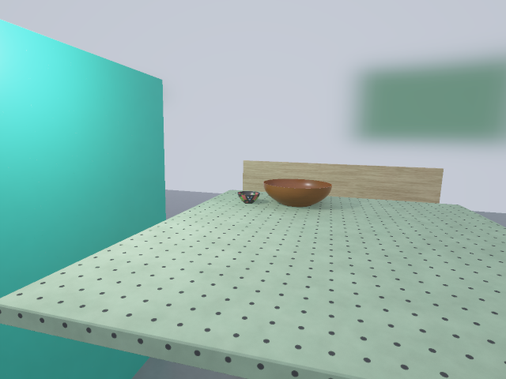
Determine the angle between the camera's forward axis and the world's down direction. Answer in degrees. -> ~81 deg
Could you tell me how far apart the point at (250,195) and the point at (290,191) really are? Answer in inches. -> ~6.2 inches
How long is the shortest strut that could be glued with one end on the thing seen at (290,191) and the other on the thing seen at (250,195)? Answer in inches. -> ~0.9 inches
